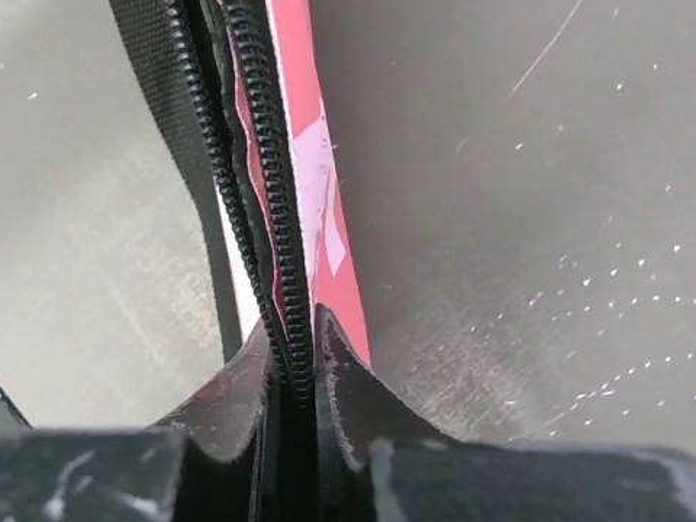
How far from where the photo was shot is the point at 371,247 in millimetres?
248

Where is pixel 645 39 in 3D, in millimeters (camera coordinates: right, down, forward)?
(125, -93, 240)

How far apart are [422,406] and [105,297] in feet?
0.493

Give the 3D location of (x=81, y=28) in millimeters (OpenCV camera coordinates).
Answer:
(-122, -107, 249)

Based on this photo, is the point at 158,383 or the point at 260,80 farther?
the point at 158,383

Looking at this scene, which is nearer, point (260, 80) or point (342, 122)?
point (260, 80)

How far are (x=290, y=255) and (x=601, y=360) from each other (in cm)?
18.9

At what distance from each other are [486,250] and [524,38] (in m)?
0.091

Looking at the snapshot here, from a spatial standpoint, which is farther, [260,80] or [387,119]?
[387,119]

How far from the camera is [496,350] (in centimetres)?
24.8

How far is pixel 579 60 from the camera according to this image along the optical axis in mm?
242

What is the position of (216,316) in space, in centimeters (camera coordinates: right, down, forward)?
(-5.9, 2.5, 25.2)

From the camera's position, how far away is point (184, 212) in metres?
0.251

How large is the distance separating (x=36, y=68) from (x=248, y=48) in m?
0.215

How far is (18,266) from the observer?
0.255 meters

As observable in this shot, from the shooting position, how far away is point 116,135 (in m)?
0.251

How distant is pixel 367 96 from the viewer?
0.246 metres

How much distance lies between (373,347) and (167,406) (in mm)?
97

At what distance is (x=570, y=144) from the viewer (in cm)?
24.3

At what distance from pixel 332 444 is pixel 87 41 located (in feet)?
0.810

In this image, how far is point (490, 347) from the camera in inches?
9.75
